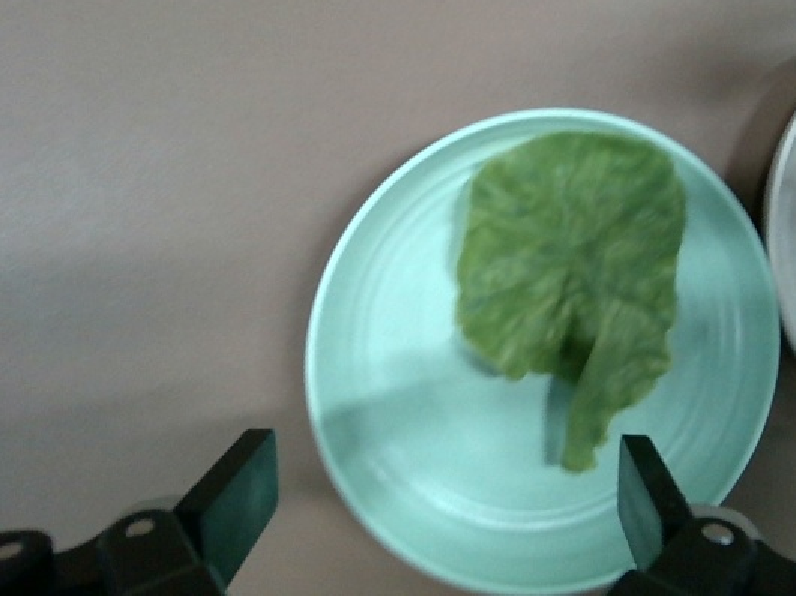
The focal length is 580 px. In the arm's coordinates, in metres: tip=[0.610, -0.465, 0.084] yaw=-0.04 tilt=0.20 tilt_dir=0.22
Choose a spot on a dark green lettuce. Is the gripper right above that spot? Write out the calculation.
Dark green lettuce: pixel (571, 266)
Going straight down, the gripper lands at: (423, 386)
Offset right in the picture ≈ 0.063 m
Offset up in the picture ≈ 0.049 m
Picture right, in the arm's axes = (cos(yaw), sin(yaw)) = (cos(-0.04), sin(-0.04)) = (0.999, -0.040)
Picture up, in the arm's axes = (-sin(yaw), cos(yaw)) = (0.040, 0.999)
Move = offset right · picture right + offset up · picture up = 0.063 · (0.999, -0.040) + 0.049 · (0.040, 0.999) = (0.065, 0.046) m
Goal = tip + move = (0.610, -0.465) + (0.065, 0.046) = (0.675, -0.419) m
Length of the move = √(0.065² + 0.046²) = 0.080 m
Lined up (within 0.02 m)? 0.080 ≥ 0.02, so no
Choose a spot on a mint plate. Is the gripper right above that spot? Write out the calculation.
Mint plate: pixel (392, 373)
Going straight down, the gripper lands at: (423, 386)
Offset right in the picture ≈ -0.013 m
Offset up in the picture ≈ 0.006 m
Picture right, in the arm's axes = (cos(yaw), sin(yaw)) = (cos(-0.04), sin(-0.04)) = (0.999, -0.040)
Picture up, in the arm's axes = (-sin(yaw), cos(yaw)) = (0.040, 0.999)
Move = offset right · picture right + offset up · picture up = -0.013 · (0.999, -0.040) + 0.006 · (0.040, 0.999) = (-0.013, 0.007) m
Goal = tip + move = (0.610, -0.465) + (-0.013, 0.007) = (0.597, -0.458) m
Length of the move = √((-0.013)² + 0.007²) = 0.015 m
Lined up (within 0.02 m)? 0.015 < 0.02, so yes
